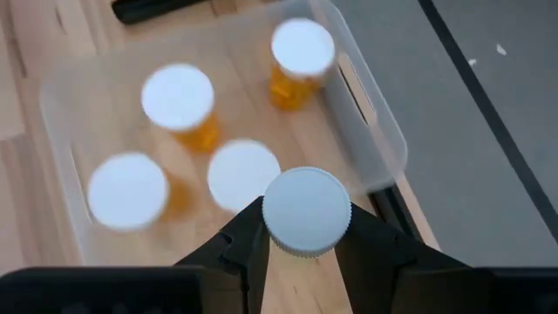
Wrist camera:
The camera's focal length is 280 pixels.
the white round cap at pixel (x=177, y=92) depth (from camera):
7.0 inches
the white round cap at pixel (x=177, y=92) breadth:
1.8 inches
